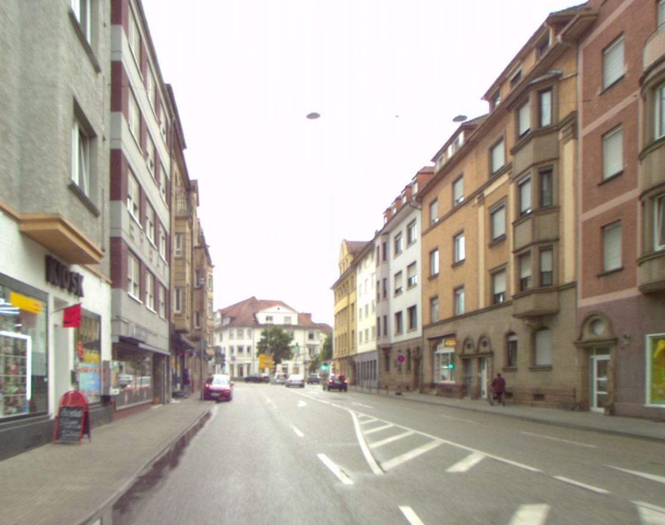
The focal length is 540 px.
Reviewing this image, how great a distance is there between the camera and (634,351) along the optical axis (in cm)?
1986

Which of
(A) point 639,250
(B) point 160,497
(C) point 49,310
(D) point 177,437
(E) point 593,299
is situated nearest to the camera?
(B) point 160,497

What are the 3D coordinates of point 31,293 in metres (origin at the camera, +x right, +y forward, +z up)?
(-5.70, 9.47, -0.49)

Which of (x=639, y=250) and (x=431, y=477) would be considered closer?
(x=431, y=477)

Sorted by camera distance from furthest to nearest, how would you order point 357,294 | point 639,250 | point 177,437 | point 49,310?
point 357,294 > point 639,250 > point 177,437 > point 49,310

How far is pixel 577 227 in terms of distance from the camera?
78.1ft

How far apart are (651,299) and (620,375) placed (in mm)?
2788

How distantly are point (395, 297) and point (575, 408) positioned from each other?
26119 millimetres

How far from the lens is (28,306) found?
9.54 metres

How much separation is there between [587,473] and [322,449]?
16.3 ft

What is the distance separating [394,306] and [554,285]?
80.3ft

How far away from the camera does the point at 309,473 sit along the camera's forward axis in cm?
884

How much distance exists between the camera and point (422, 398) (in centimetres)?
3663

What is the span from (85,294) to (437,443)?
9.50 meters

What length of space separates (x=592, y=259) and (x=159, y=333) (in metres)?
17.0

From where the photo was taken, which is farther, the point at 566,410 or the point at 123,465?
the point at 566,410

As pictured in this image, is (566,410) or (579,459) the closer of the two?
(579,459)

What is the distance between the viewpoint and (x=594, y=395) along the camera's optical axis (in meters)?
22.0

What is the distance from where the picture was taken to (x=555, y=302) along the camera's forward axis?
2439cm

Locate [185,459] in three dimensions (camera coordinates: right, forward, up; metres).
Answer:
(-2.88, 9.82, -3.81)

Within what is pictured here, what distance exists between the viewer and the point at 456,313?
116 feet

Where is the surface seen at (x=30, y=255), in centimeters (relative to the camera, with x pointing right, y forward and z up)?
(-585, 982, 24)

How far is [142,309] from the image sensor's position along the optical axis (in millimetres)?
19114
